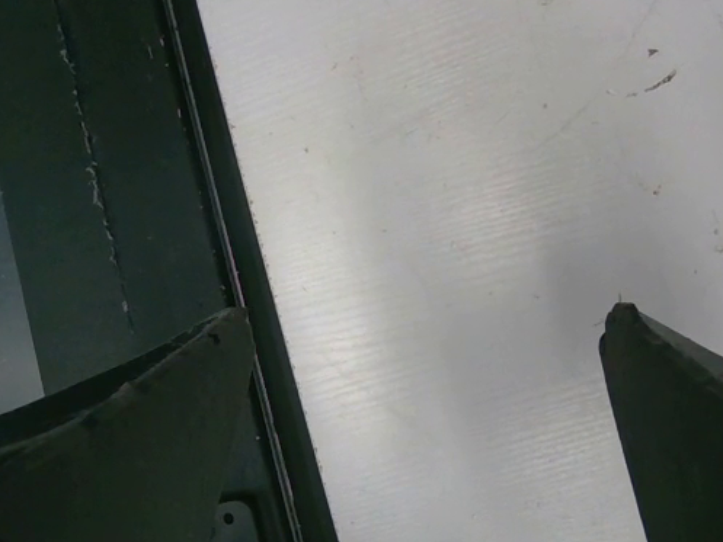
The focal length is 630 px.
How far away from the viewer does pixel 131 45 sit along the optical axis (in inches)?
15.18

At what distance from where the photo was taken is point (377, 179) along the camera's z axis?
1.129ft

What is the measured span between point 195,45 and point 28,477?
1.134 ft

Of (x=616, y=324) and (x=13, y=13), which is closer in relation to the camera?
(x=616, y=324)

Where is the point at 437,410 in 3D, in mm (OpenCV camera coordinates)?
(42, 75, 338)

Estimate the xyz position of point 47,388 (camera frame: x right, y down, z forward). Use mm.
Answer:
(-189, 71, 406)

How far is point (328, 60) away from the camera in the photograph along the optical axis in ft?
1.15

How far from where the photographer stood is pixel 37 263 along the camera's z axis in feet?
1.33

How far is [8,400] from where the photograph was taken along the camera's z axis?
416 mm

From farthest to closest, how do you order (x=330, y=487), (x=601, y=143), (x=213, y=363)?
(x=330, y=487) > (x=601, y=143) > (x=213, y=363)

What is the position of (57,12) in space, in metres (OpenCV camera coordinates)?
(-0.184, -0.159, 0.398)

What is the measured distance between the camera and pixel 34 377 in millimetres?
410

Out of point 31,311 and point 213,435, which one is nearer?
point 213,435

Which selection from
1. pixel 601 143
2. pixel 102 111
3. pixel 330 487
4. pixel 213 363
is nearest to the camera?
pixel 213 363

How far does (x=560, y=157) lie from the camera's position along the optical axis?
317 mm

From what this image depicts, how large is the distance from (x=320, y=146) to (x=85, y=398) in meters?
0.27

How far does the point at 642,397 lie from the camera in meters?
0.12

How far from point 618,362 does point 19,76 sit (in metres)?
0.41

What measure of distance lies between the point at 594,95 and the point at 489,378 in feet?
0.52

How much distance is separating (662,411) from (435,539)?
263mm

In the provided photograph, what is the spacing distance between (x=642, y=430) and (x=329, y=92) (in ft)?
0.91

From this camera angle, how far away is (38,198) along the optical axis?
0.40 m

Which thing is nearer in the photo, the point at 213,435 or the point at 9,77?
the point at 213,435
